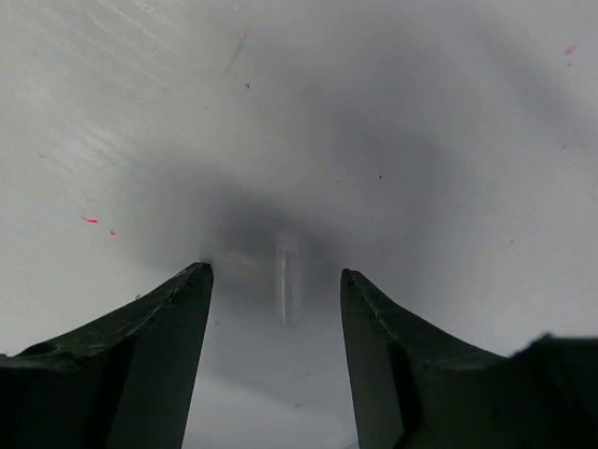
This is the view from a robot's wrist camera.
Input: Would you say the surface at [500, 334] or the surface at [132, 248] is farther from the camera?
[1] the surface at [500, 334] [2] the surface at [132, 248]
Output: 1
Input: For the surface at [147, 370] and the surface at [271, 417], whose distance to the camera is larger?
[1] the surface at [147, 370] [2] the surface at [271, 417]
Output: 2
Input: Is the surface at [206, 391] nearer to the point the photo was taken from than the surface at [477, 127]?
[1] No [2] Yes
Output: 1
